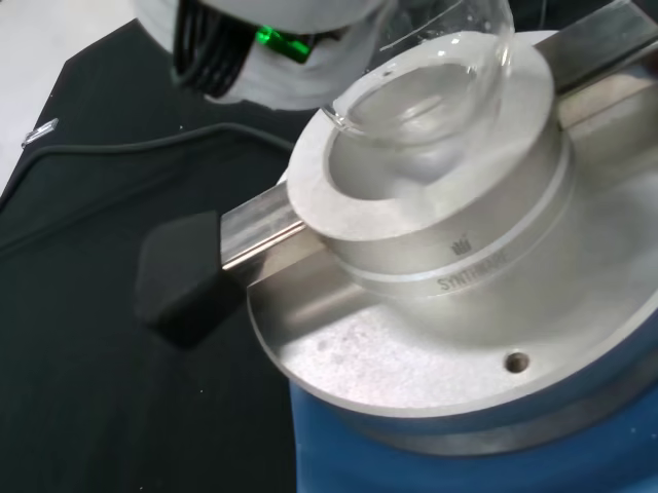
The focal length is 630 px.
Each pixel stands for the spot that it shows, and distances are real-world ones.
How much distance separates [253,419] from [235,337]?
0.173 feet

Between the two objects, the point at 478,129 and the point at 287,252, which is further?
the point at 287,252

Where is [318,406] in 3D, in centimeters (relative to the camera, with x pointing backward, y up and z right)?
(-21.0, -5.3, -0.5)

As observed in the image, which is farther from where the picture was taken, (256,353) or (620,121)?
(256,353)

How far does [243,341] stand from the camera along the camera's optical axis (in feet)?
1.087

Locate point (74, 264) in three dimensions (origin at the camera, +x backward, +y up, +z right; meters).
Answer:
(-0.462, -0.012, -0.188)

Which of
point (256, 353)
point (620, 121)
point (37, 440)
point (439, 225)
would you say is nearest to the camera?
point (439, 225)

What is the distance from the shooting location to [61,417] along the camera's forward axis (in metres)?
0.366

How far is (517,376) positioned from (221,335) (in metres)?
0.223

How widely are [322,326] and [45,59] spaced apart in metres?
3.452

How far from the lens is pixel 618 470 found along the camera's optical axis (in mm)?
156

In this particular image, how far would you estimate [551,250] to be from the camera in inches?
6.34

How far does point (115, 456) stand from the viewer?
12.86 inches

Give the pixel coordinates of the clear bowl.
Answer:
(432, 76)

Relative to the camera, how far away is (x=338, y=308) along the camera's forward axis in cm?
18.4

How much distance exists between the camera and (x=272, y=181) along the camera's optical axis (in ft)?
1.331

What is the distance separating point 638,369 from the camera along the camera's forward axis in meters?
0.155

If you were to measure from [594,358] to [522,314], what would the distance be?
0.020 meters
